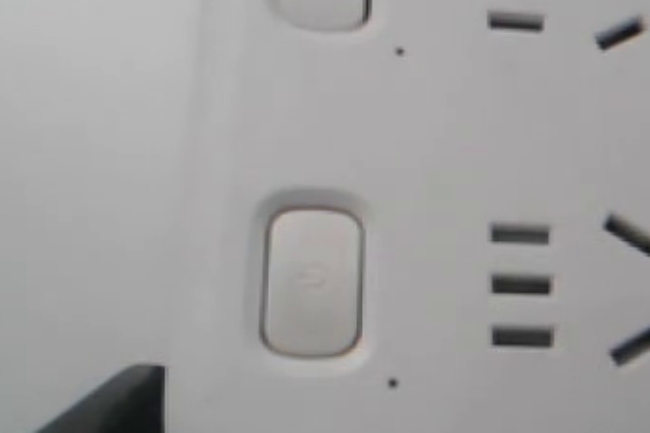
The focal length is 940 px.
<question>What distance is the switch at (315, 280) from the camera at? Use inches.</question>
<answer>4.2 inches.</answer>
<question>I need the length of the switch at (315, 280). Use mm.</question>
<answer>17 millimeters.</answer>
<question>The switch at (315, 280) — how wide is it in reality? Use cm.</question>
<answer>1.1 centimeters.</answer>
